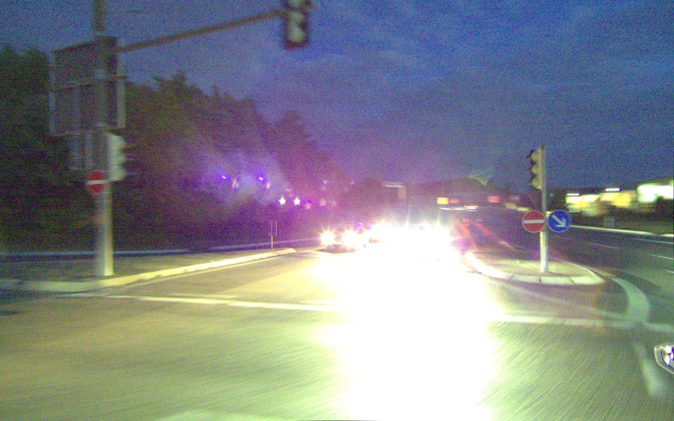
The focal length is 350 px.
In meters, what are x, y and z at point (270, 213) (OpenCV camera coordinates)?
(-6.87, 0.00, 34.20)

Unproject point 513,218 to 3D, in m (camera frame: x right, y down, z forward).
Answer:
(24.16, 0.70, 47.97)

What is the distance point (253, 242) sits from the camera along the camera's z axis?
2445 cm

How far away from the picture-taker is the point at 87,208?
2239cm

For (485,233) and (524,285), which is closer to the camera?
(524,285)

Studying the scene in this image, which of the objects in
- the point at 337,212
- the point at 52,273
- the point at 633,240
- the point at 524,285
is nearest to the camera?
the point at 524,285

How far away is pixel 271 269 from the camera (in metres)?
11.2

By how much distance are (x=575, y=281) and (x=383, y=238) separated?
606 inches

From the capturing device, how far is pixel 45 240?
2129 cm

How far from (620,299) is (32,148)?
92.7 feet

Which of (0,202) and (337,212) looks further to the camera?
(337,212)

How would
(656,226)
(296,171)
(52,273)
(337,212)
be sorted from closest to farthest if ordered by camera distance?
1. (52,273)
2. (656,226)
3. (296,171)
4. (337,212)

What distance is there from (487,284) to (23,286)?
36.2 ft

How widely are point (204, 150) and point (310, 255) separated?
62.4 ft

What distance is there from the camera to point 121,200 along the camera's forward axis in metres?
22.8

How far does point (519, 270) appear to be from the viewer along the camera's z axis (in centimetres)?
991

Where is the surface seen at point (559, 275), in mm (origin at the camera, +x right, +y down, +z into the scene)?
(5746, 1572, 9022)

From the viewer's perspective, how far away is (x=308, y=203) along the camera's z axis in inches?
1496

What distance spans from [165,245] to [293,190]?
16683mm

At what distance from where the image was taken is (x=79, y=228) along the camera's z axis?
2219 centimetres

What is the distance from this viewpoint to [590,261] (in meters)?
13.0

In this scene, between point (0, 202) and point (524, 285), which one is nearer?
point (524, 285)

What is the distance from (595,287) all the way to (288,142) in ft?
137
